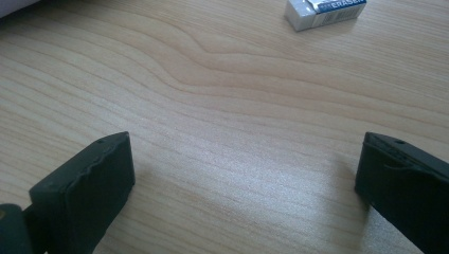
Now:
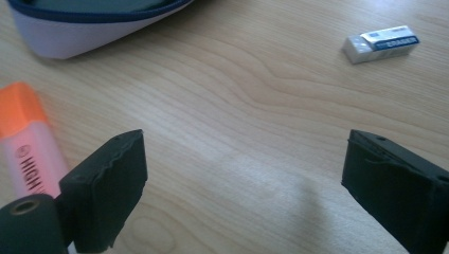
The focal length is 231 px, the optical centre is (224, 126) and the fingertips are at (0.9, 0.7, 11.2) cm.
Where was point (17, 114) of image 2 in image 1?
out of view
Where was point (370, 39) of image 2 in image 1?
[313, 1]
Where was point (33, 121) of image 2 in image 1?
out of view
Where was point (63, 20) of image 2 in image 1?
out of view
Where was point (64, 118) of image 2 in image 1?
out of view
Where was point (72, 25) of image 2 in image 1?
out of view
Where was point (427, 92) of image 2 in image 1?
[378, 58]
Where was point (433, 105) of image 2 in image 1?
[385, 71]
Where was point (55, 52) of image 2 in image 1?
out of view
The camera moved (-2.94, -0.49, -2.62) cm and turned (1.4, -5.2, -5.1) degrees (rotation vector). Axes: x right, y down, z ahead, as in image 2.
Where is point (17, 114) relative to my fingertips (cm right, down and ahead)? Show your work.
Match in image 1: out of view, so can't triangulate
Depth ≈ 13.4 cm
Right of the camera = (x - centre x) * depth / focal length = (17 - 224) * 13.4 / 231 = -12.0 cm
Down from the camera = (y - centre y) * depth / focal length = (114 - 126) * 13.4 / 231 = -0.7 cm
Offset = (right, down, depth) - fingertips = (-12.0, -0.7, 13.4) - (0.9, 0.7, 11.2) = (-12.9, -1.4, 2.2) cm
Would closing now pinch that exact spot? no
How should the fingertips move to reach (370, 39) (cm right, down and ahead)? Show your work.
Match in image 1: (313, 1)
Lens distortion: small
Without the rotation = (313, 1) rotated by (-1.4, 5.2, 5.1) degrees = (348, 13)
Parallax in y = 13 - 39 = -26 px
Pixels from centre = 13 - 126 = -113 px
Depth = (focal length * move down - pixels from centre * move ahead) / parallax = (231 * (-0.49) - (-113) * (-2.62)) / (-26) = (-113.19 - 296.06) / (-26) = -409.25 / (-26) = 15.7 cm
Right of the camera ≈ 10.1 cm
Down from the camera ≈ -6.0 cm
Offset = (right, down, depth) - fingertips = (10.1, -6.0, 15.7) - (0.9, 0.7, 11.2) = (9.2, -6.7, 4.5) cm
Would closing now pinch that exact spot? no
